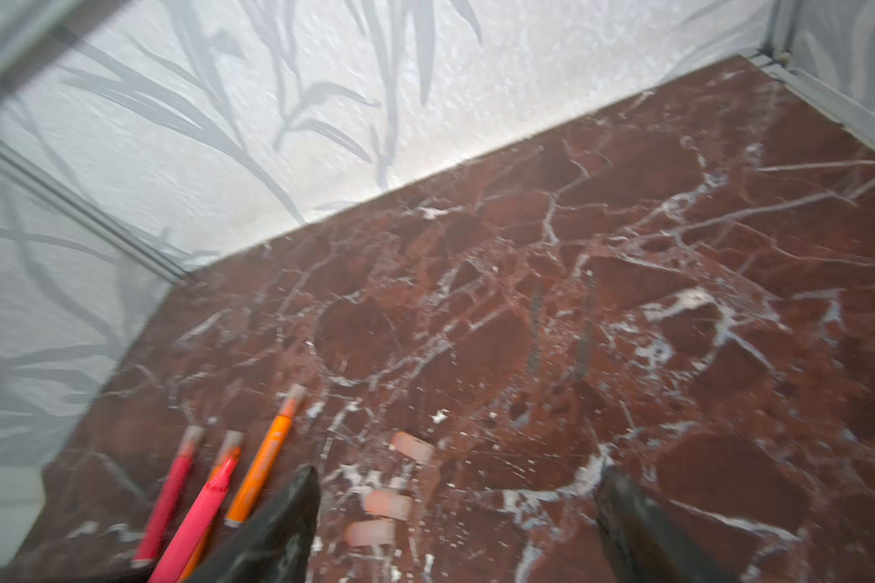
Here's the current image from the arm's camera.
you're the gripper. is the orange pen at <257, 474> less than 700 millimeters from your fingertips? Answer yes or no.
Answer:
Yes
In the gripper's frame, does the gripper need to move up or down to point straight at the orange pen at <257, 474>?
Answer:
Down
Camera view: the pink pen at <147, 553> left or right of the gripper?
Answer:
Left
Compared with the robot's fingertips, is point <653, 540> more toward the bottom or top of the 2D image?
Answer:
Bottom
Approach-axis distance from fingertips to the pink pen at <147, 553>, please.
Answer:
131 millimeters
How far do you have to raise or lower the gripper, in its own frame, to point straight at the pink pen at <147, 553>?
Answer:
Down: 289 millimeters
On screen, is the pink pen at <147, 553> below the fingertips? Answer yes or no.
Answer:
Yes
